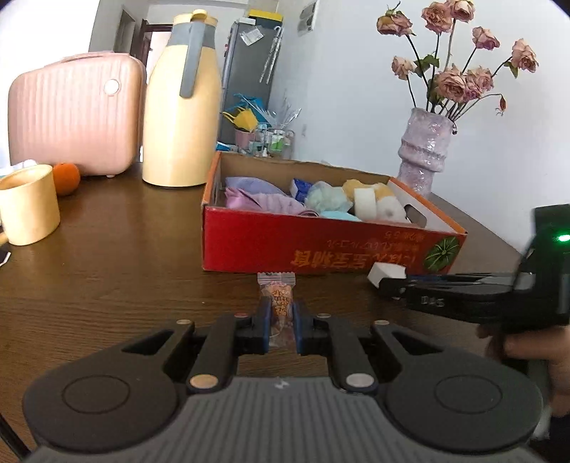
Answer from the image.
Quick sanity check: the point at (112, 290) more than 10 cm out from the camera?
yes
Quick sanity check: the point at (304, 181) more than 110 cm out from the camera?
no
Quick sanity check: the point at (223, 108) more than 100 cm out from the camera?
yes
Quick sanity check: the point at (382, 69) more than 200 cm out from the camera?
no
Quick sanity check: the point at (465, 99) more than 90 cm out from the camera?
no
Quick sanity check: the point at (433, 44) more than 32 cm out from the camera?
yes
